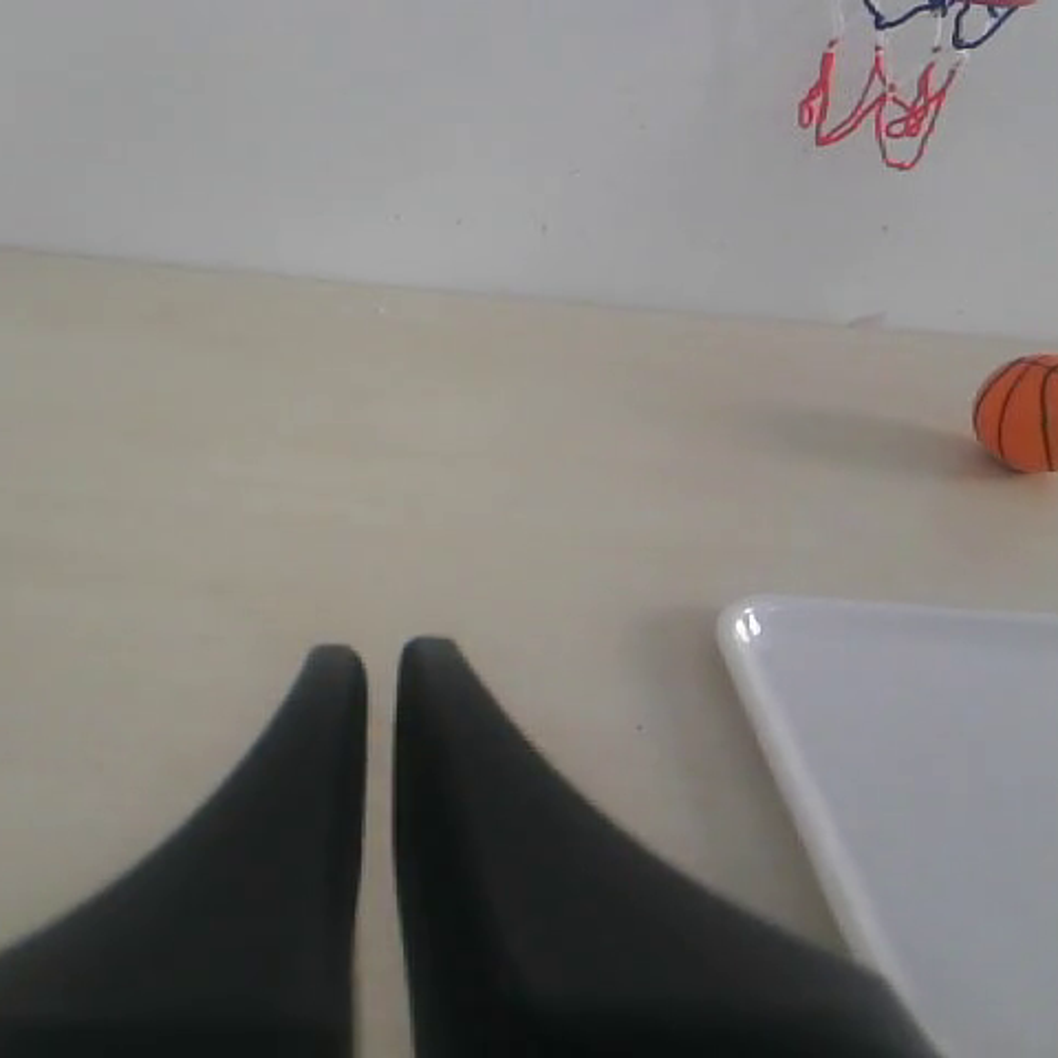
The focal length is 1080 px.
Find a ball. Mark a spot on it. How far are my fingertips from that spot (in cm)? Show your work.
Where the fingertips would meet: at (396, 769), depth ~ 12.0 cm
Ball: at (1030, 411), depth ~ 53.5 cm
Forward = object depth - fingertip depth = 53.5 - 12.0 = 41.5 cm
Right of the fingertips ~ 31.5 cm
Down from the fingertips ~ -6.6 cm
Total distance = sqrt(forward**2 + right**2 + down**2) = sqrt(41.5**2 + 31.5**2 + (-6.6)**2) = 52.5 cm
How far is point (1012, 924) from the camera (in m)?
0.327
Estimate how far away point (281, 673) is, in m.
0.387
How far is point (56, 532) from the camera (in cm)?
44.5
